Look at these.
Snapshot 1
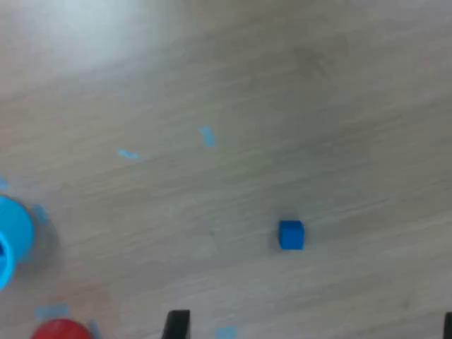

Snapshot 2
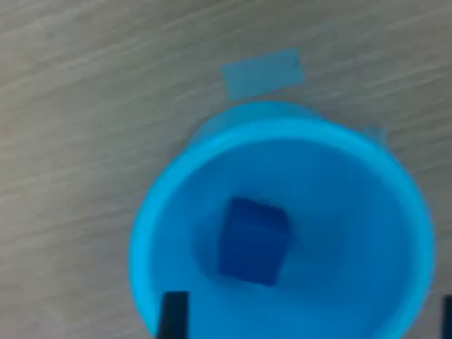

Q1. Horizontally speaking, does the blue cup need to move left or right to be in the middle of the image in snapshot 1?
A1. right

